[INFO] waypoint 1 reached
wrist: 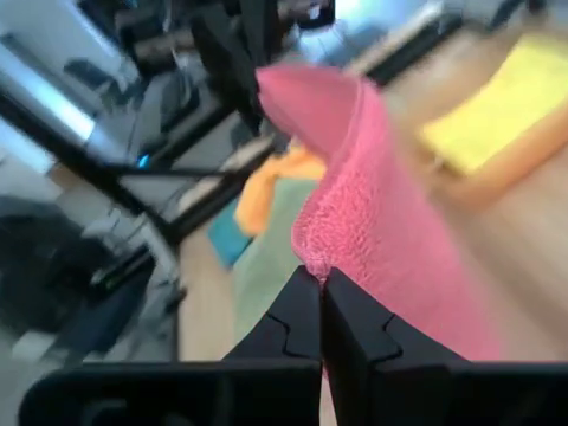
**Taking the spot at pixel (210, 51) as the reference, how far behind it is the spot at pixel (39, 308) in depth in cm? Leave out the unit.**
115.5

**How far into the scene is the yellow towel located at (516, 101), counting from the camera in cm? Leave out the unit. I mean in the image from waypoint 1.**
49.3

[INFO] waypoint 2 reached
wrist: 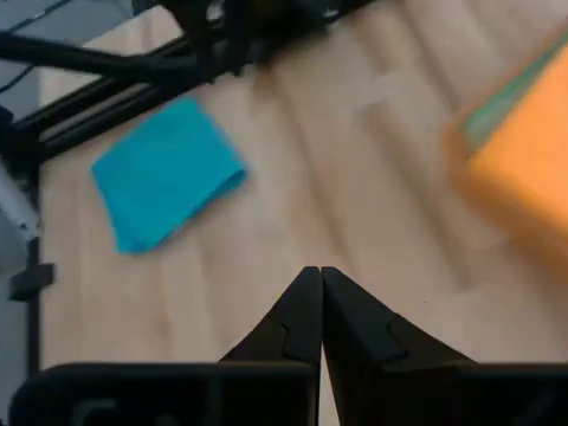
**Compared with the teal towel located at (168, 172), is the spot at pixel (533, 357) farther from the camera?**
nope

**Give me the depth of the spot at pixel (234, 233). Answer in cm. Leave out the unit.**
38.4

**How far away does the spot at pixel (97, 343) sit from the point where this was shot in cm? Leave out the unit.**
38.8

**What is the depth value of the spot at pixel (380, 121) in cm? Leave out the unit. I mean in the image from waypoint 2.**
37.9

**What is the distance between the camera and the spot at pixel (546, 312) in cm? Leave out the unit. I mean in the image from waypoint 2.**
27.7

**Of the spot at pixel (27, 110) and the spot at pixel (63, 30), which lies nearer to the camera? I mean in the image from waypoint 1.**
spot at pixel (27, 110)

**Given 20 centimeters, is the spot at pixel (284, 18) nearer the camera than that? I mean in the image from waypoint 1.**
nope

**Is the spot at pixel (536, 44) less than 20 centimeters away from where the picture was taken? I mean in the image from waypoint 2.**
nope

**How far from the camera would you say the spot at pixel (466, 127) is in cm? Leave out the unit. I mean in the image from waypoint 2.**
28.7

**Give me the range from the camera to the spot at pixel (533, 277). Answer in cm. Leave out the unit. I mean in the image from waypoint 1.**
37.9

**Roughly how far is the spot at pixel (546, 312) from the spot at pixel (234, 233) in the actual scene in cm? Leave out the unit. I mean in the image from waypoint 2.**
27.0

